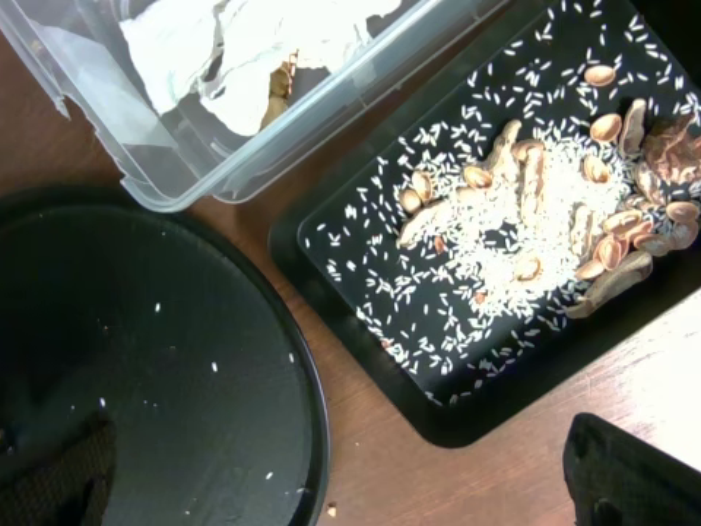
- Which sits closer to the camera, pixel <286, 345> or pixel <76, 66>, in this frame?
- Pixel <76, 66>.
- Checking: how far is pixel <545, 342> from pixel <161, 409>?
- 0.285 meters.
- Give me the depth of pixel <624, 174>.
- 0.296 meters.
